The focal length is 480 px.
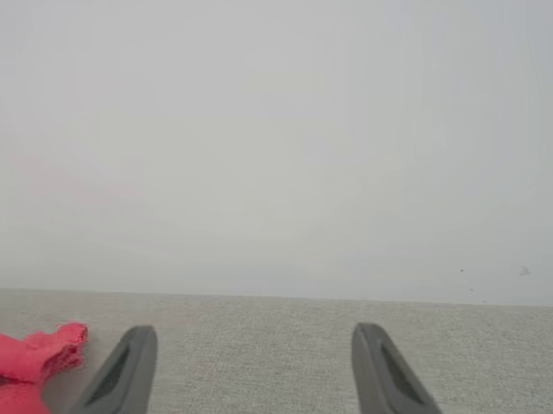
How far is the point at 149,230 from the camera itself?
0.57 m

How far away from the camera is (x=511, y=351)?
330 millimetres

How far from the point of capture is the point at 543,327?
361 mm

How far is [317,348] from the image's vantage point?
1.104 feet

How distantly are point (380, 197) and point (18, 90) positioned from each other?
16.32 inches

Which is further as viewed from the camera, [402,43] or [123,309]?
[402,43]

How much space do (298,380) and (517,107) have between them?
35.7cm

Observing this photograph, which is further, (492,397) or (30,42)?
(30,42)

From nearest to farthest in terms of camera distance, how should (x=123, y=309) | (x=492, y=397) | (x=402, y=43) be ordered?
1. (x=492, y=397)
2. (x=123, y=309)
3. (x=402, y=43)

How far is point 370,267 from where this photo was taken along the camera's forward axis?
564mm

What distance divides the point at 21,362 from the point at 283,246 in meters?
0.36

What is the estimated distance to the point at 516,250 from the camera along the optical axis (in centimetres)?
54.0

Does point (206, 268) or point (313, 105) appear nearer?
point (313, 105)

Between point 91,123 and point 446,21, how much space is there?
1.233ft

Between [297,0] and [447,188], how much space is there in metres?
0.24

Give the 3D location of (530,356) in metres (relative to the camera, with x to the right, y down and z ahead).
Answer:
(0.169, 0.100, 0.325)

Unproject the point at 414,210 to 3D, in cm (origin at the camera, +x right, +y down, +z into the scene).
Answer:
(14.8, 0.5, 53.7)

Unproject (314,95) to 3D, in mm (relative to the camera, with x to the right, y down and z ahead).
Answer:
(38, -111, 507)

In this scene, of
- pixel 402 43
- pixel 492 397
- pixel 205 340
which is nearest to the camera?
pixel 492 397

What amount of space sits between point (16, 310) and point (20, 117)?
0.782 feet

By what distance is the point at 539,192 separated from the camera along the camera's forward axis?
1.701ft

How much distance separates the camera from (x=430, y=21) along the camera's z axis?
47.7 centimetres

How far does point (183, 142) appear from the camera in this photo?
0.54 m
